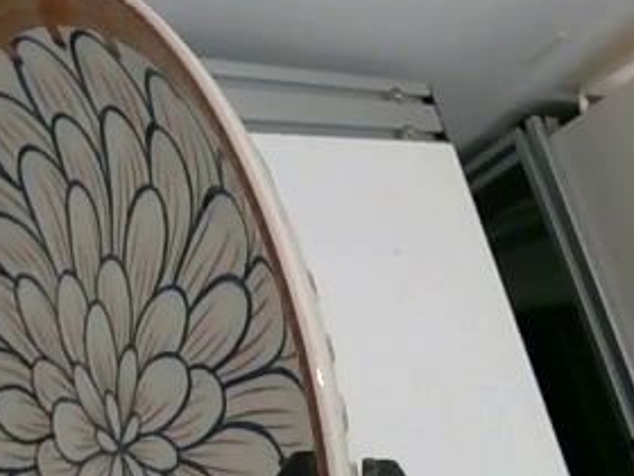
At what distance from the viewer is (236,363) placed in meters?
0.170

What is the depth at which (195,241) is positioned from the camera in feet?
0.578

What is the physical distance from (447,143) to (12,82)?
0.459 m

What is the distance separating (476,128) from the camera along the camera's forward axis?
838 millimetres

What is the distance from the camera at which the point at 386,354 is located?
0.514m

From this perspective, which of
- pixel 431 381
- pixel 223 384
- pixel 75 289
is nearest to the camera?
pixel 223 384

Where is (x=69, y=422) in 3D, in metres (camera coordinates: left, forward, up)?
(0.060, 0.215, -0.045)

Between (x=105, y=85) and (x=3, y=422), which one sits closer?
(x=105, y=85)

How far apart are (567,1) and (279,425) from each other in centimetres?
58.6

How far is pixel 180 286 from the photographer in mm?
181

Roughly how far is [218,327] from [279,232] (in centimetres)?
5.1

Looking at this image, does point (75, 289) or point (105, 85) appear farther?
point (75, 289)

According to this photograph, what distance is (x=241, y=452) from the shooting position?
171 millimetres

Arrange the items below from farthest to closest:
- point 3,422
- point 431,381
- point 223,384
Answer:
point 431,381 → point 3,422 → point 223,384

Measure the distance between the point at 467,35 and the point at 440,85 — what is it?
68 mm

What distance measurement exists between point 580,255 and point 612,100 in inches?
5.35

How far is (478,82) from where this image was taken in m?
0.755

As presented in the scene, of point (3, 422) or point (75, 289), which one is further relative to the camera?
point (3, 422)

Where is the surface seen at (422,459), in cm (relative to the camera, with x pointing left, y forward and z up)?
(-6.0, 49.8, -12.6)

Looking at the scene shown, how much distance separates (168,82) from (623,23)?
2.118 feet

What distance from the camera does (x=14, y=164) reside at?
216 millimetres

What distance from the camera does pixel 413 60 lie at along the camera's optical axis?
0.682 meters

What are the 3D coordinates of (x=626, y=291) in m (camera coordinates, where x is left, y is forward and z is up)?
(-0.271, 0.770, -0.047)
